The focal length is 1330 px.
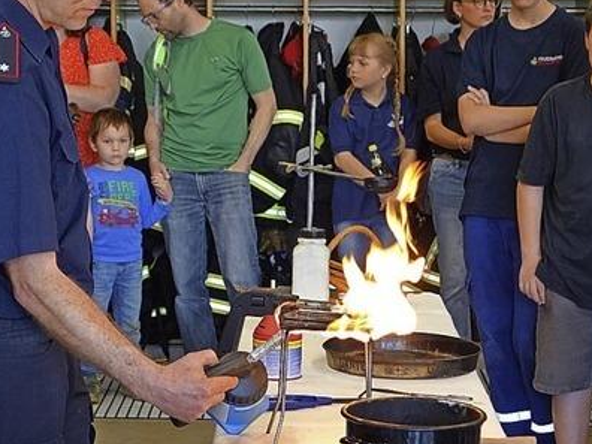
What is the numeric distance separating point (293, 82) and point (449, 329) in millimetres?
3454

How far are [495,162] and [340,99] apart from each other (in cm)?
179

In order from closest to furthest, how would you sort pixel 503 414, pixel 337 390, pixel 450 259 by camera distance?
pixel 337 390 < pixel 503 414 < pixel 450 259

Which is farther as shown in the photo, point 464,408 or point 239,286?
point 239,286

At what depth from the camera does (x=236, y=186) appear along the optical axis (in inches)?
218

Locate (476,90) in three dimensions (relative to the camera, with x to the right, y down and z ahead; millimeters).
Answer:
(557, -407, 4116)

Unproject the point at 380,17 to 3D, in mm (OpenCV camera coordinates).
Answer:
(450, -1090, 7069)

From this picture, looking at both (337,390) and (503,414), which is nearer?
(337,390)

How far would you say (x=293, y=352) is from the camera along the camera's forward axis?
8.87ft

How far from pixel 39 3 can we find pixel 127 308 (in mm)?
3463

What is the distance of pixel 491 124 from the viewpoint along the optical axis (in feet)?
13.2

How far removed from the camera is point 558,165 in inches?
150

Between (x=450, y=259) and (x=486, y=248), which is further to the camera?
(x=450, y=259)

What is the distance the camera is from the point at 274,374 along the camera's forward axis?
106 inches

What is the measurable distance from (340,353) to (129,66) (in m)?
3.90

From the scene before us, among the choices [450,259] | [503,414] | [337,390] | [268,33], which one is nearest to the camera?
[337,390]

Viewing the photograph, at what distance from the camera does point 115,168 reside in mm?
5453

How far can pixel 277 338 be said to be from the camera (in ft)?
7.49

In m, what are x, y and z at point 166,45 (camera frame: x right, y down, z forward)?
(-0.55, -0.74, 5.59)

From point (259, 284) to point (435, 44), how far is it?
64.9 inches

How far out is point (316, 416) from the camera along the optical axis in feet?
8.09

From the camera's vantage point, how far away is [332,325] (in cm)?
237

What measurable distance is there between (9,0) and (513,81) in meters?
2.30
